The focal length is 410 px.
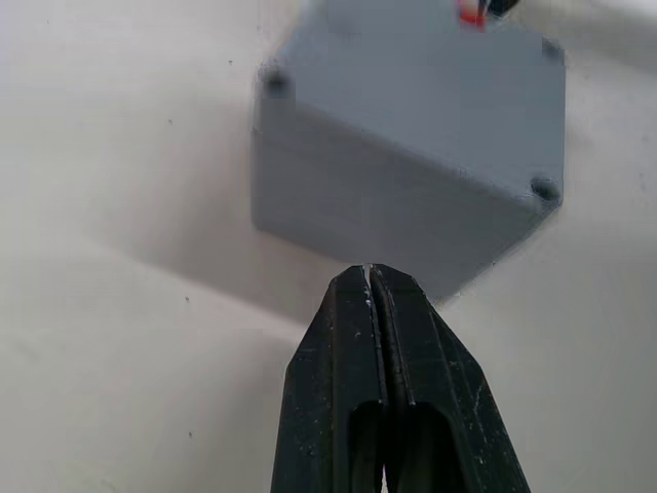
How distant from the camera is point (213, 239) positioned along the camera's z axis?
0.126 m

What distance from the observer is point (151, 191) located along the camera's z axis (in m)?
0.129

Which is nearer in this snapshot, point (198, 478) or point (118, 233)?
point (198, 478)

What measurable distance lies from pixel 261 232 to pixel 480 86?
3.01 inches

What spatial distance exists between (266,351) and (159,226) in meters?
0.051

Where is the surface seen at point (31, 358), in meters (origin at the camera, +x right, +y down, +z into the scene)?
(-0.075, 0.029, 0.101)

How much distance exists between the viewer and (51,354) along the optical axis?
102 millimetres

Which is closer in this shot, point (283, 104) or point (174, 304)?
point (283, 104)

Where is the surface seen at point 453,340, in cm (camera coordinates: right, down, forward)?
(2.1, 1.6, 6.6)

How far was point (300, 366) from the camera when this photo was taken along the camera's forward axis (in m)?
0.065

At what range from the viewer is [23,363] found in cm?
10.0

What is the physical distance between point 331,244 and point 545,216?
6.1 cm

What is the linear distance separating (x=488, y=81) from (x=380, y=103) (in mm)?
35

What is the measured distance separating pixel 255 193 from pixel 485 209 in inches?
2.55

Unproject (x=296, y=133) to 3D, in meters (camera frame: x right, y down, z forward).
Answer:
(-0.008, -0.027, 0.096)

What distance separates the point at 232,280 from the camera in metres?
0.121

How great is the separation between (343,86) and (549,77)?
0.218ft

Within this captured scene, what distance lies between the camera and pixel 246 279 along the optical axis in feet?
0.400

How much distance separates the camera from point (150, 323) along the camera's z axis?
110mm

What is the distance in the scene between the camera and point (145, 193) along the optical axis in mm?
129
